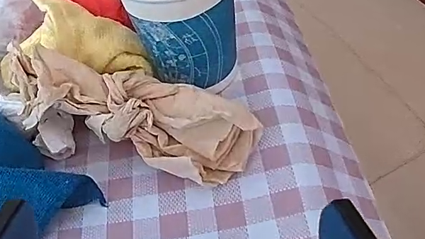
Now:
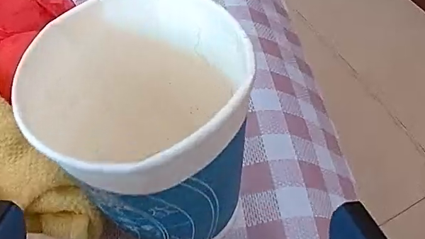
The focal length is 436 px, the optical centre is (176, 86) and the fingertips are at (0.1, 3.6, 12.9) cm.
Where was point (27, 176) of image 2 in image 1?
[107, 45]
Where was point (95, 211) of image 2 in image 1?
[149, 64]
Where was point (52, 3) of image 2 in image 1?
out of view
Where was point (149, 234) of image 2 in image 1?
[182, 65]
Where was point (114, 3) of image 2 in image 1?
out of view
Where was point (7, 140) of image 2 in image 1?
[93, 26]
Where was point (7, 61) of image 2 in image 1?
out of view
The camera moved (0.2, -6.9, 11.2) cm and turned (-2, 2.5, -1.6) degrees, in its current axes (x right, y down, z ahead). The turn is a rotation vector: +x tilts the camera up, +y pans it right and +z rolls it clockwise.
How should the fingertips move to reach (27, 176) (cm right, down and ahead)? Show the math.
Match in image 1: (107, 45)
Lens distortion: large, but it has little effect on this depth
Corrected for the turn = (107, 45) rotated by (2, -2.5, 1.6) degrees = (88, 27)
Disparity in y = 27 - 176 = -149 px
Pixels from centre = 27 - 86 = -59 px
Depth = (focal length · move down - pixels from centre · move ahead) / disparity = (436 · (-6.9) - (-59) · 11.2) / (-149) = (-3008.4 - (-660.8)) / (-149) = -2347.6 / (-149) = 15.8 cm
Right of the camera ≈ -5.7 cm
Down from the camera ≈ 3.5 cm
From the fingertips = (right, down, depth) - fingertips = (-5.7, 3.5, 15.8) - (0.1, 3.6, 12.9) = (-5.8, -0.1, 2.9) cm
Is that point where the fingertips would close? no
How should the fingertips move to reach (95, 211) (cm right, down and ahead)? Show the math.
Match in image 1: (149, 64)
Lens distortion: small
Corrected for the turn = (149, 64) rotated by (2, -2.5, 1.6) degrees = (131, 48)
Disparity in y = 48 - 211 = -163 px
Pixels from centre = 48 - 86 = -38 px
Depth = (focal length · move down - pixels from centre · move ahead) / disparity = (436 · (-6.9) - (-38) · 11.2) / (-163) = (-3008.4 - (-425.6)) / (-163) = -2582.8 / (-163) = 15.8 cm
Right of the camera ≈ -3.1 cm
Down from the camera ≈ 4.7 cm
From the fingertips = (right, down, depth) - fingertips = (-3.1, 4.7, 15.8) - (0.1, 3.6, 12.9) = (-3.2, 1.1, 2.9) cm
Is that point where the fingertips would close? no
